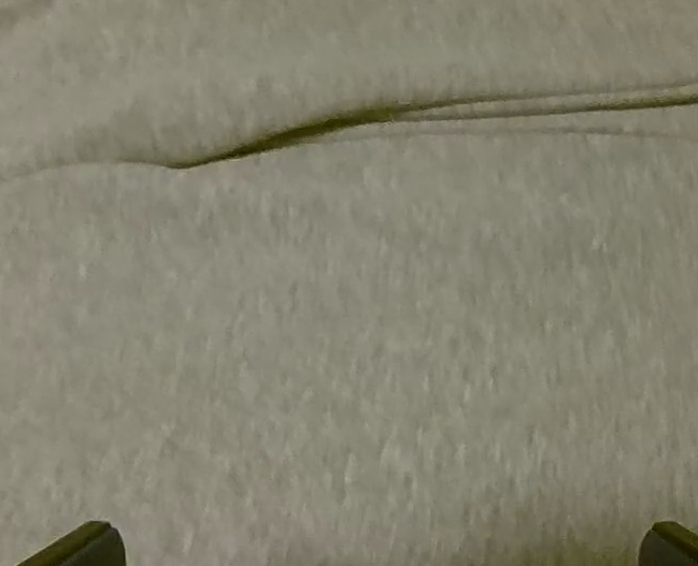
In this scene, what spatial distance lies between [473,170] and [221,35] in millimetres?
168

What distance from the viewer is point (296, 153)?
1.194 ft

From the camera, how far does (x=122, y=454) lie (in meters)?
0.312

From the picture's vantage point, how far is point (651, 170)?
1.052 feet

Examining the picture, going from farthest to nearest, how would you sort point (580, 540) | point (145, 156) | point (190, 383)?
point (145, 156) → point (190, 383) → point (580, 540)

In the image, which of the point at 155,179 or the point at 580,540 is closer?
the point at 580,540

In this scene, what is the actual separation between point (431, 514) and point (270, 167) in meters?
0.171

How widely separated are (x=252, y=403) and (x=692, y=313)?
17.6cm

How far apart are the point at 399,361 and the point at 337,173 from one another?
0.302ft

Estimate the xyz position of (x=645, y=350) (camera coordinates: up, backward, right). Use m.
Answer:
(-0.025, -0.297, 0.114)

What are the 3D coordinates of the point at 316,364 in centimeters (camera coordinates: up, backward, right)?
(-3.2, -31.6, -1.3)

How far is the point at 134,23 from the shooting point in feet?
1.464

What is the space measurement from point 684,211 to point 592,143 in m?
0.047

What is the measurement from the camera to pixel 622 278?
12.10 inches

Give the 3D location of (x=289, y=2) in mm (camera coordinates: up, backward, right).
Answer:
(149, -412, -32)

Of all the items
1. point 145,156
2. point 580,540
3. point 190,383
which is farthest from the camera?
point 145,156

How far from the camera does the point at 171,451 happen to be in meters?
0.310

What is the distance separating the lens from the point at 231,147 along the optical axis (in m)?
0.381

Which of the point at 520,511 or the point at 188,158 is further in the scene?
the point at 188,158

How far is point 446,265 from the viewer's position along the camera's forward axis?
0.323 meters

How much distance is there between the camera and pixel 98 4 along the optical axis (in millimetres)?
464

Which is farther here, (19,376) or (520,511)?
(19,376)

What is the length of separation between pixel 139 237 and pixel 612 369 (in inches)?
8.46
